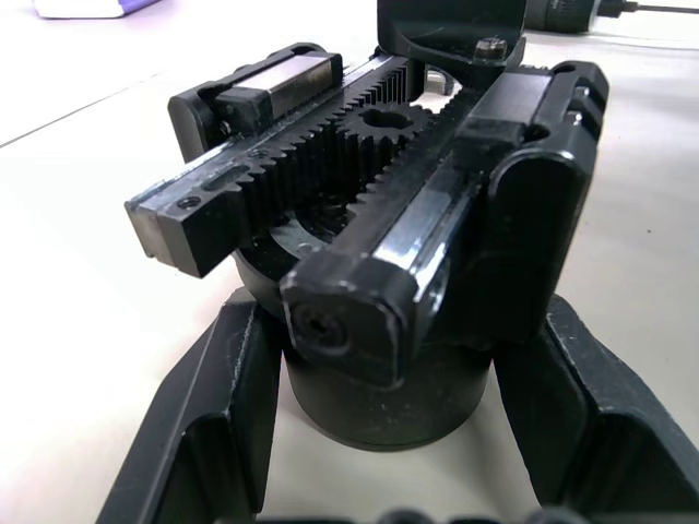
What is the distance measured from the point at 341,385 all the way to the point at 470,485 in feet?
0.117

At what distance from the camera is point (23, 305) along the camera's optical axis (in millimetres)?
126

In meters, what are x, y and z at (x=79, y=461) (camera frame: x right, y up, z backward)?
(-0.056, -0.042, -0.089)

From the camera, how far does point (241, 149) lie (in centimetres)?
7.0

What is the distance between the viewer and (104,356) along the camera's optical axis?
11.0cm

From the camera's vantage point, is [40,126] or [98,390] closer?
[98,390]

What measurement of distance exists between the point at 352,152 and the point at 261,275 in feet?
0.088

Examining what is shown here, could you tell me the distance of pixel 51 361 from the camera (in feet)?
0.359

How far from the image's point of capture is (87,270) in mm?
138

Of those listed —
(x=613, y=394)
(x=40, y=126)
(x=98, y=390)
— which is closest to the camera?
(x=613, y=394)

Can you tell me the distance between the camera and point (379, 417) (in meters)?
0.079

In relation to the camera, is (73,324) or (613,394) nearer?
(613,394)

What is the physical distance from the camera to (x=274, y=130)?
0.076 m

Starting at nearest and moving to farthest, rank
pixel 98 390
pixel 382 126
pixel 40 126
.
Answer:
pixel 382 126, pixel 98 390, pixel 40 126

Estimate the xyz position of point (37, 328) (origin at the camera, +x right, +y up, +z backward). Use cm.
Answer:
(-8.6, -1.9, -11.9)

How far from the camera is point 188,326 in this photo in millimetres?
117

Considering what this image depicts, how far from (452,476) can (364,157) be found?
0.065 meters

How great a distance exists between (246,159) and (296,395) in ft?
0.167

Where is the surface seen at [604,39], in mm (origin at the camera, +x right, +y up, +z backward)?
(200, 171, -332)

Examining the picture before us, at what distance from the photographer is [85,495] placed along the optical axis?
0.084m

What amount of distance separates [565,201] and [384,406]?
4.6cm

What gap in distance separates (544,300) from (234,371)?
44mm

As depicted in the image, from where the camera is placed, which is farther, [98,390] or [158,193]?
[98,390]
